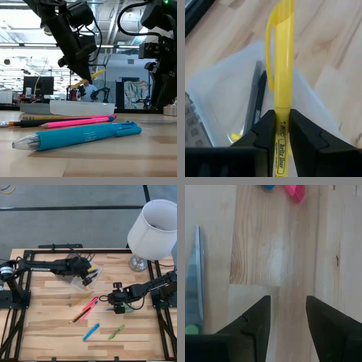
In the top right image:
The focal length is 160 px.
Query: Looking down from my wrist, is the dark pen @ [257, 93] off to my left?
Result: Yes.
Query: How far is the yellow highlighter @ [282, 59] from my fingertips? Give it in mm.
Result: About 43 millimeters.
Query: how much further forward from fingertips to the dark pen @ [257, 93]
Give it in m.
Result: 0.103 meters from the fingertips.
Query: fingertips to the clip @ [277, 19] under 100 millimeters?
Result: Yes.
